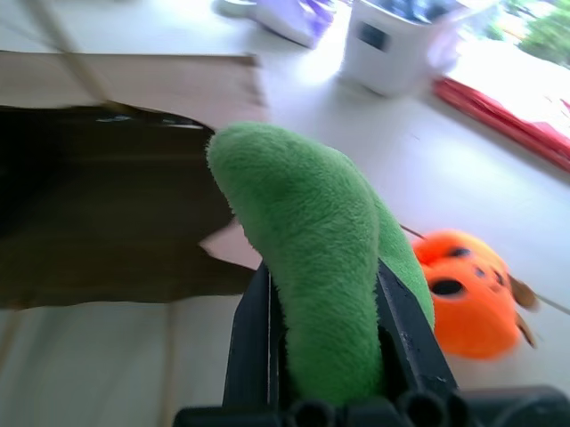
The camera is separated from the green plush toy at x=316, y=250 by 0.065 metres.
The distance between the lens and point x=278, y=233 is 0.071 metres.
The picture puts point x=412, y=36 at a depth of 0.376 metres.
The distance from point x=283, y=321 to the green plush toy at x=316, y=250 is 0.015 metres.
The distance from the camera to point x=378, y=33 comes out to 0.362 metres.
